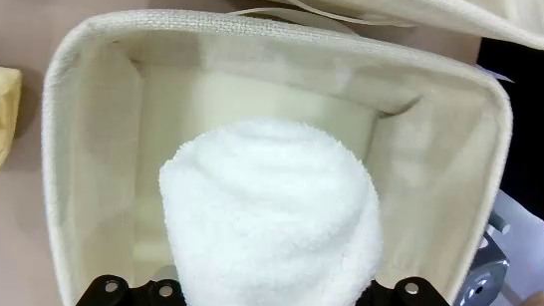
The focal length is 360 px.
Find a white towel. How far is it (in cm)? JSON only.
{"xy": [270, 206], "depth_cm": 9.3}
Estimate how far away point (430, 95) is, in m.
0.23
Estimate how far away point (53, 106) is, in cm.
11.5
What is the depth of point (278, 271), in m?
0.09
